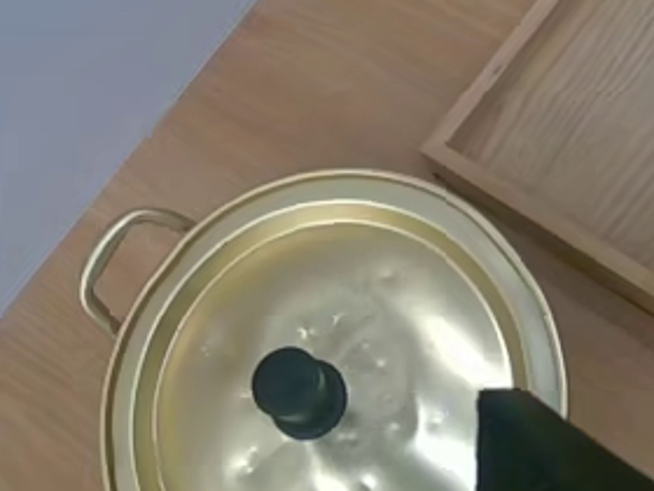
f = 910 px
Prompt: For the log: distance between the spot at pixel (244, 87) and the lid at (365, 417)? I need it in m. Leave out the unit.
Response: 0.220

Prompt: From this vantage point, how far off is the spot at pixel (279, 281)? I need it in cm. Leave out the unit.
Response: 33.7

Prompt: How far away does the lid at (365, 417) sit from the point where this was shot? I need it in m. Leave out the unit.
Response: 0.303

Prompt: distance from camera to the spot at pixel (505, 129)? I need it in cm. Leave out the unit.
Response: 39.4

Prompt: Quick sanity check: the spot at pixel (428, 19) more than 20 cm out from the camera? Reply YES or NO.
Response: YES

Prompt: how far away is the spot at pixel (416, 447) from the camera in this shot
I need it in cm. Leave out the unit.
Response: 29.5

